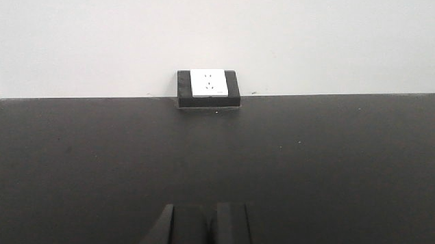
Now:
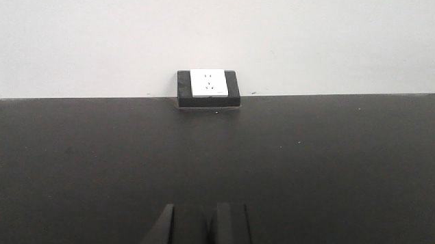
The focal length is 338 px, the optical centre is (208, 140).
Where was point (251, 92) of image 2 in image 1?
[251, 92]
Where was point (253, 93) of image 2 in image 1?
[253, 93]
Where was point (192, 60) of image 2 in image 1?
[191, 60]
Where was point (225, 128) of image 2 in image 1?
[225, 128]
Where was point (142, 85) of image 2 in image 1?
[142, 85]
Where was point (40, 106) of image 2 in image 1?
[40, 106]
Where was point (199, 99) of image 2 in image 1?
[199, 99]
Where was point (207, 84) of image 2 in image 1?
[207, 84]
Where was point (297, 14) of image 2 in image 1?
[297, 14]
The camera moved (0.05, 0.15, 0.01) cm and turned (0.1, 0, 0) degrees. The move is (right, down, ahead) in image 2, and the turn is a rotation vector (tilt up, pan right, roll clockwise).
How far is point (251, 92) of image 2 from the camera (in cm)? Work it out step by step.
Match in image 1: (251, 92)
Lens distortion: small
Corrected for the turn = (251, 92) rotated by (-0.1, 0, 0) degrees = (251, 93)
Shift in y = 93 − 92 = 1 px, too small to triangulate
Depth ≈ 89.4 cm
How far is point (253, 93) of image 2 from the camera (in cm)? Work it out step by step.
Match in image 1: (253, 93)
Lens distortion: small
Corrected for the turn = (253, 93) rotated by (-0.1, 0, 0) degrees = (253, 94)
Shift in y = 94 − 93 = 1 px, too small to triangulate
Depth ≈ 89.6 cm
